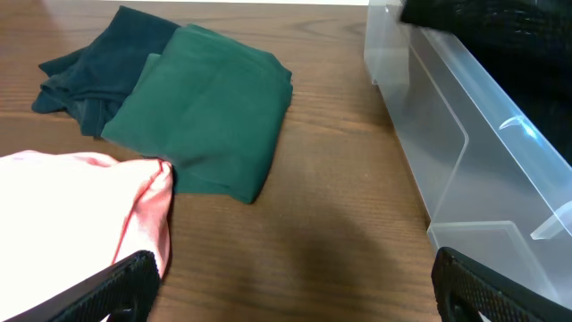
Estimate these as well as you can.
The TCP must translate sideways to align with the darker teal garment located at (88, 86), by 22.4 cm left.
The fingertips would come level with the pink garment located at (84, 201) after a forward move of 9.7 cm.
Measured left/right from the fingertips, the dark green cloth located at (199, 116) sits 7.2 cm left.
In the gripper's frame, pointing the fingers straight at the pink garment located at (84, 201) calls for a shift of 14.2 cm left and 4.1 cm down.
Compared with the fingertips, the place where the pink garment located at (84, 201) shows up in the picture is higher.
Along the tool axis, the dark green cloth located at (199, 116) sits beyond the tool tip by 15.9 cm.
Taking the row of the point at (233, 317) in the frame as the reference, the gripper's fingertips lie above it.
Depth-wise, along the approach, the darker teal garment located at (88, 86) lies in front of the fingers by 25.4 cm.
